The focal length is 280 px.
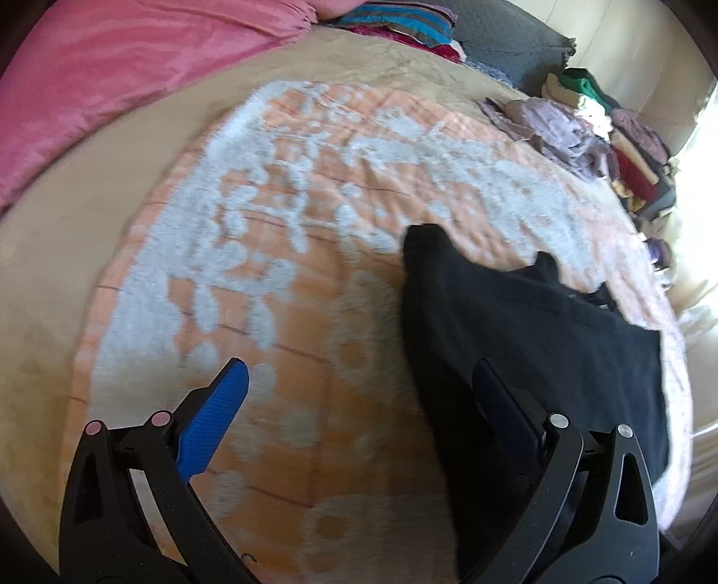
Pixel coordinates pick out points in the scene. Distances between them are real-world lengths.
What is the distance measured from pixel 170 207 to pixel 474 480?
0.255m

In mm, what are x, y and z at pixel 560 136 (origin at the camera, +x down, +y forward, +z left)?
(-391, 496, -527)

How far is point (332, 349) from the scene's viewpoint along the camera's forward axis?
0.145m

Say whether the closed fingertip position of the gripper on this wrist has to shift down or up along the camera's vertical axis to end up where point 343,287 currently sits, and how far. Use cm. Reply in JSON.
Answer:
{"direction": "up", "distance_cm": 3.4}

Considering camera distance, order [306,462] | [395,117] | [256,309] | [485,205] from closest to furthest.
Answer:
1. [306,462]
2. [256,309]
3. [485,205]
4. [395,117]

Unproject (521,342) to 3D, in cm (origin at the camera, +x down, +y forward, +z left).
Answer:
(3.5, 14.9, -10.2)

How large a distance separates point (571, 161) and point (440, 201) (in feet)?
1.976

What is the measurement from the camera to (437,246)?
0.491ft

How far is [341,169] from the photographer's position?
225 mm

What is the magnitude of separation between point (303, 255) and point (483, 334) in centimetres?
11.7

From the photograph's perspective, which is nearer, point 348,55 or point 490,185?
point 490,185

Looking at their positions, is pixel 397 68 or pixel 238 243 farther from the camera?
pixel 397 68

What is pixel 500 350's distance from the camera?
142 millimetres

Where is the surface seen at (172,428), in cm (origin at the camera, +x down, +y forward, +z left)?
(4.2, 6.0, 5.5)

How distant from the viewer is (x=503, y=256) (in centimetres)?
22.3

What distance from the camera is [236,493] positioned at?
0.308ft

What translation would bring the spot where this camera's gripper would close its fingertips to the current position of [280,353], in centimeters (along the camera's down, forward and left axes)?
(0.0, 0.6, 4.0)

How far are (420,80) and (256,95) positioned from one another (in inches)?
18.98

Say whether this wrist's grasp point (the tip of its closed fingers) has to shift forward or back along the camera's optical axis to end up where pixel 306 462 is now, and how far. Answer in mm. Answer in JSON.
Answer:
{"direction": "back", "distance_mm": 19}

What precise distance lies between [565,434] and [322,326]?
0.412ft

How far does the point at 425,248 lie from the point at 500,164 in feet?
0.951

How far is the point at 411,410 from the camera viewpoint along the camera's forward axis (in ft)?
0.454

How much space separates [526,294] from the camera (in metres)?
0.172

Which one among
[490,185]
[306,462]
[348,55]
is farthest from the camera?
[348,55]

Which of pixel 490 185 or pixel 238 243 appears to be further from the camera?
pixel 490 185

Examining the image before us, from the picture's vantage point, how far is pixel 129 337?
11.5 centimetres

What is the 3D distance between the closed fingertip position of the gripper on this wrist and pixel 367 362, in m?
0.018
